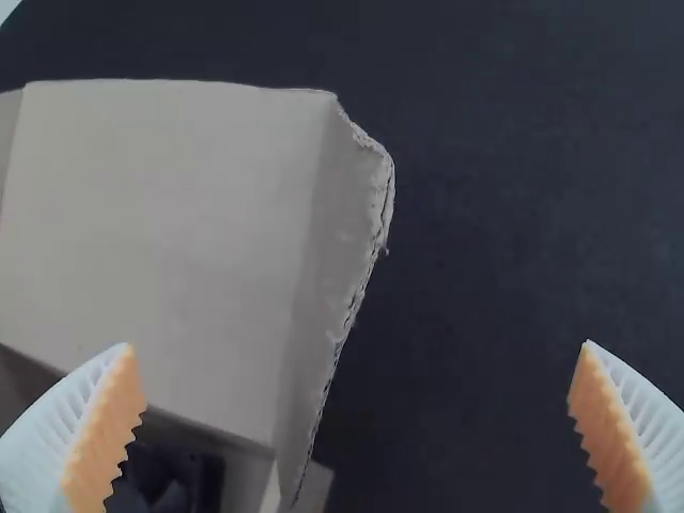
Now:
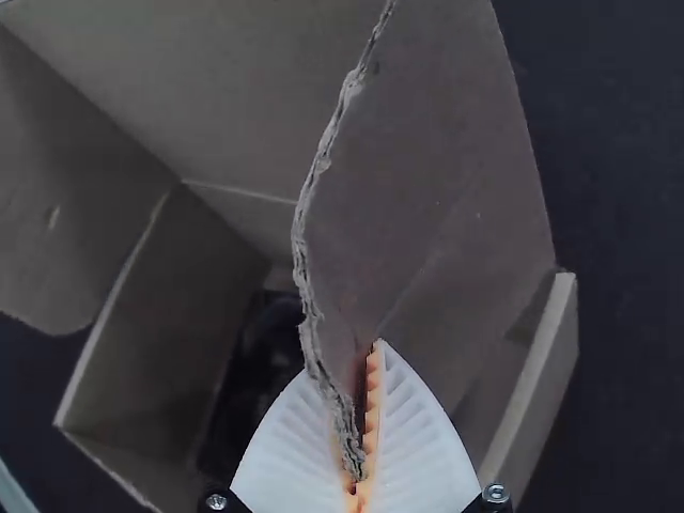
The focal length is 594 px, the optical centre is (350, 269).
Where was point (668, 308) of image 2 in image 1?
[418, 431]
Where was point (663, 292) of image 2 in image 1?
[413, 417]
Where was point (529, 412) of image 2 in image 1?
out of view
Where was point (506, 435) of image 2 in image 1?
out of view
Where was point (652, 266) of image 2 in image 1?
[402, 394]
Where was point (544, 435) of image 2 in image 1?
out of view
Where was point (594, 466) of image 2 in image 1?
out of view
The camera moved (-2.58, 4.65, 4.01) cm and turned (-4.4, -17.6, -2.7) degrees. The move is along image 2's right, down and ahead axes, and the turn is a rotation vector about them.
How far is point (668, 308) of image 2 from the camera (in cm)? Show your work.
In image 1: (418, 431)
Lens distortion: too large to triangulate
Depth ~ 22.7 cm
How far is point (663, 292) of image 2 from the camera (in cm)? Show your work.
In image 1: (413, 417)
Lens distortion: too large to triangulate
Depth ~ 23.1 cm
